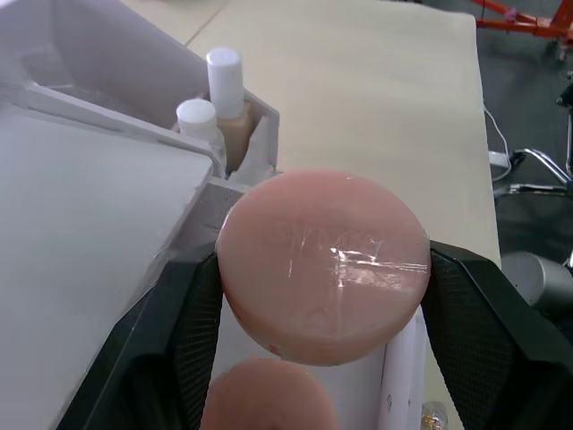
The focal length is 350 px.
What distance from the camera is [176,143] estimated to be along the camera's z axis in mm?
175

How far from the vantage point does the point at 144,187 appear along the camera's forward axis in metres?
0.159

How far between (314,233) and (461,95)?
43.6 cm

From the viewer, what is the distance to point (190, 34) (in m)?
0.509

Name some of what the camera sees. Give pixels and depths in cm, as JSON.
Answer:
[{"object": "pale-pink makeup sponge", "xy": [324, 263], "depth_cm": 8.7}]

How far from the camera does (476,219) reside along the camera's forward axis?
31.8 centimetres

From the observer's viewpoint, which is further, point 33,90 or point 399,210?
point 33,90

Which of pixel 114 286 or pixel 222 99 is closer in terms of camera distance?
pixel 114 286

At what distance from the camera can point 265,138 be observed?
0.934ft

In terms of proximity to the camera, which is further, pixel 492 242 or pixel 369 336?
pixel 492 242

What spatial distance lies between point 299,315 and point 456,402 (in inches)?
1.51

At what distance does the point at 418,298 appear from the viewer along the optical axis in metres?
0.085

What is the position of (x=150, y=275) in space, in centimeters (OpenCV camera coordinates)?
(-5.1, 2.3, 13.2)

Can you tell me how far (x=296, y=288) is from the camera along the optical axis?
8.4 centimetres

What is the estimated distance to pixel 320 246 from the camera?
0.090 m

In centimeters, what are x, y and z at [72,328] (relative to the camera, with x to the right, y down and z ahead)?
(-7.2, 3.8, 11.7)

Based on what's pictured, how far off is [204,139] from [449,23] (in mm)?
545

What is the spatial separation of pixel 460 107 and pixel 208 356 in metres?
0.443
